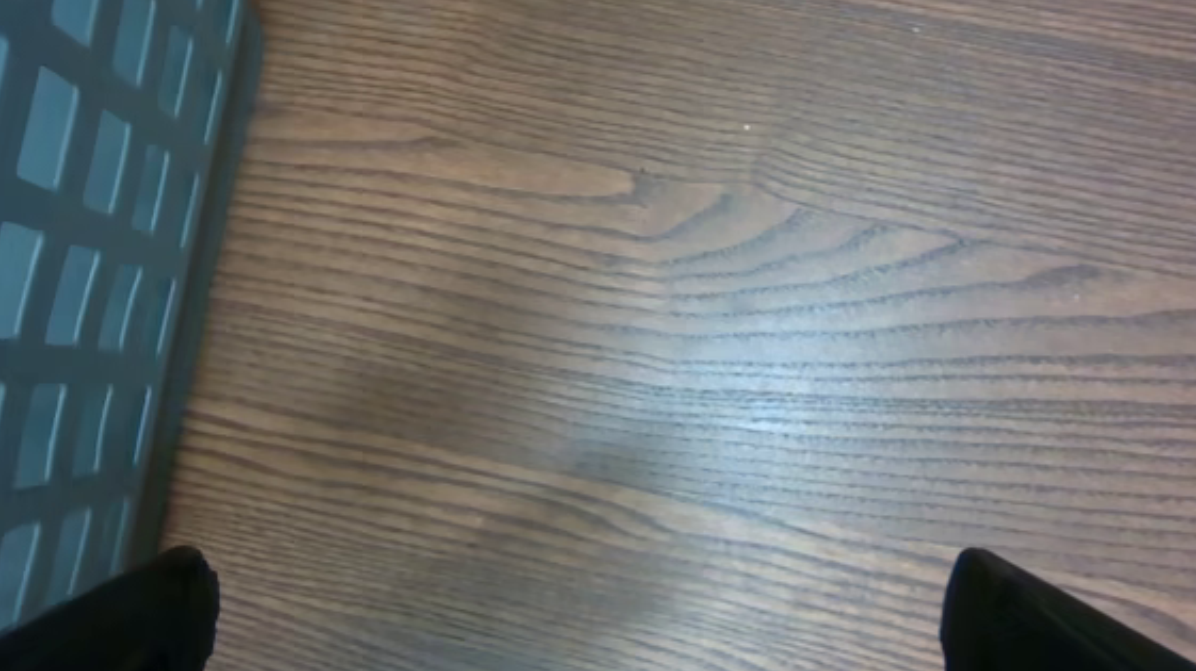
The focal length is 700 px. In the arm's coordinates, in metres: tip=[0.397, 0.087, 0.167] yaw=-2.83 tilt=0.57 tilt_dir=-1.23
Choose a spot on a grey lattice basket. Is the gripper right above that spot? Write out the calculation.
Grey lattice basket: at (71, 62)
Where the gripper would land: (574, 482)
Gap right in the picture: about -0.119 m
Gap up in the picture: about 0.106 m
Picture right, in the arm's axes = (cos(yaw), sin(yaw)) = (cos(-2.83), sin(-2.83)) = (-0.952, -0.307)
Picture up, in the arm's axes = (-sin(yaw), cos(yaw)) = (0.307, -0.952)
Move = gap right * picture right + gap up * picture up = -0.119 * (-0.952, -0.307) + 0.106 * (0.307, -0.952) = (0.146, -0.064) m
Goal = tip + move = (0.397, 0.087) + (0.146, -0.064) = (0.543, 0.023) m
Length of the move = sqrt(0.146^2 + (-0.064)^2) = 0.159 m
Lined up (within 0.02 m)? 0.159 >= 0.02, so no
